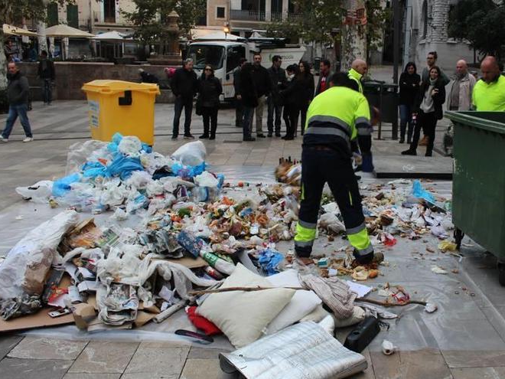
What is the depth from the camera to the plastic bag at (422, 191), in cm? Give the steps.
Opposite edges: (413, 181), (434, 204)
Actual size parallel to the image plane ≈ 37.1 cm
Size in pixels = √((434 - 413)² + (204 - 181)²) = 31 px
Focal length ≈ 620 px
Distance = focal length × actual size / size in pixels = 620 × 37.1 / 31 = 742.0 cm
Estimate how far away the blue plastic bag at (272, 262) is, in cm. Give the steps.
Opposite edges: (267, 247), (267, 276)
Actual size parallel to the image plane ≈ 23.3 cm
Size in pixels = 276 - 247 = 29 px
Distance = focal length × actual size / size in pixels = 620 × 23.3 / 29 = 498.1 cm
